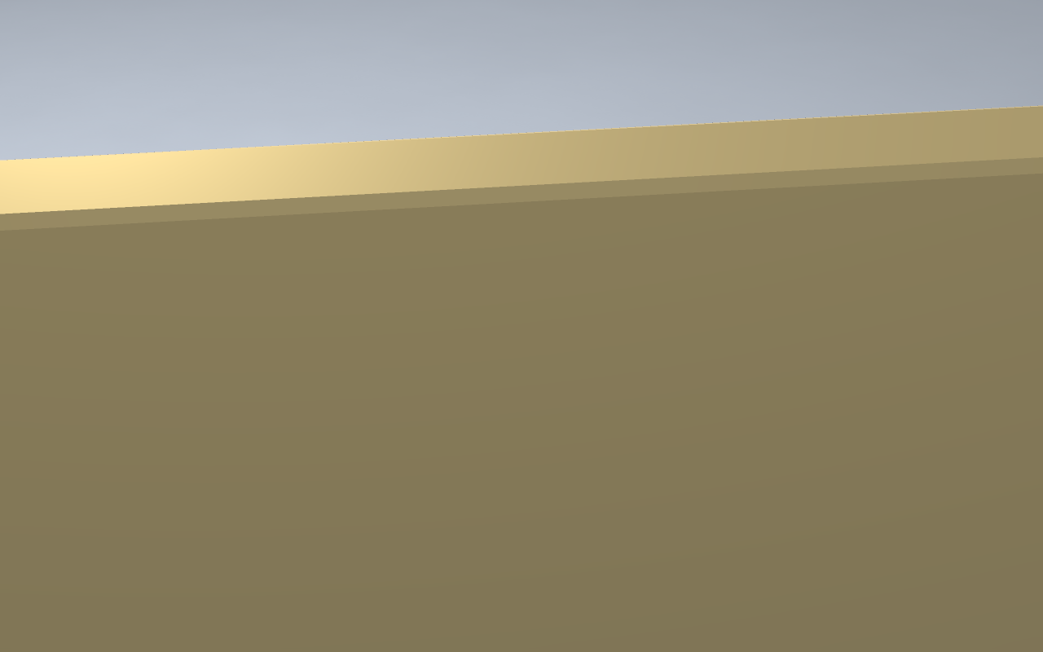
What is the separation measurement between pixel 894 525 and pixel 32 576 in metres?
0.10

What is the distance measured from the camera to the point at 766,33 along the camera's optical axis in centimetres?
83.6

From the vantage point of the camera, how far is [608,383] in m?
0.19

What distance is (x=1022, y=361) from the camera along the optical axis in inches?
7.60

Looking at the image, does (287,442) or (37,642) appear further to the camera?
(37,642)

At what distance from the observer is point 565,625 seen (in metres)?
0.23

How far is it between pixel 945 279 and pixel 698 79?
0.61 m

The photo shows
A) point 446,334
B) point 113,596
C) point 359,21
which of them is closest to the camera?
point 446,334

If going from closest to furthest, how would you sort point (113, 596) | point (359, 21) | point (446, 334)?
point (446, 334)
point (113, 596)
point (359, 21)

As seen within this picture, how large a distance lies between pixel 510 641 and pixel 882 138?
0.09 metres

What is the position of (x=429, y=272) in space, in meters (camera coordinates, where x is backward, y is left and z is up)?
(-0.173, 0.008, 0.005)

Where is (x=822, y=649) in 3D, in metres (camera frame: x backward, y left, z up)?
(-0.241, -0.038, -0.040)

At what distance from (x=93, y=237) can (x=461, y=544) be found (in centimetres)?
6.4

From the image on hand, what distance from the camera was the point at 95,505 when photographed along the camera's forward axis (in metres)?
0.20

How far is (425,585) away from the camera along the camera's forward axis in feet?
0.72

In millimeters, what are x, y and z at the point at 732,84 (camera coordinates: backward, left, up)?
(-780, -86, 98)

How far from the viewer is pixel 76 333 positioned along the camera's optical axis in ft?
0.58

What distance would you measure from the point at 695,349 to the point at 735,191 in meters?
0.02

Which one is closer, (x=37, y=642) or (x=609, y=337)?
(x=609, y=337)

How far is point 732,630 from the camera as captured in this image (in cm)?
23.5

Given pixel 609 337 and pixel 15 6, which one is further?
pixel 15 6

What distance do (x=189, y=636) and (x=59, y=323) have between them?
0.202 feet

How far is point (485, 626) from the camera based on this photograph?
0.749 ft
